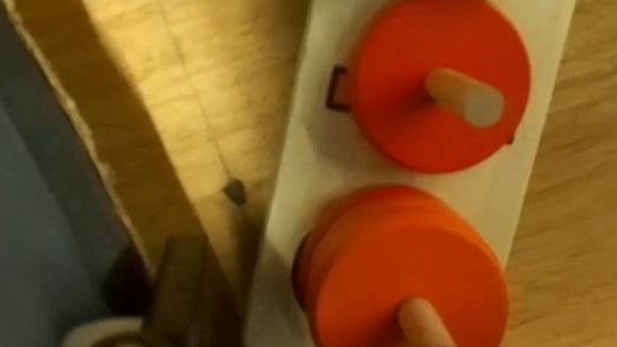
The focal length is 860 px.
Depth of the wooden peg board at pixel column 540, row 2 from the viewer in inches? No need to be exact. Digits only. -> 7
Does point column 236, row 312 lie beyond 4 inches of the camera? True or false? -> True.
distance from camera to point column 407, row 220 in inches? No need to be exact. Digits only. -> 6
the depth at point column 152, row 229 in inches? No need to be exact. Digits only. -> 8
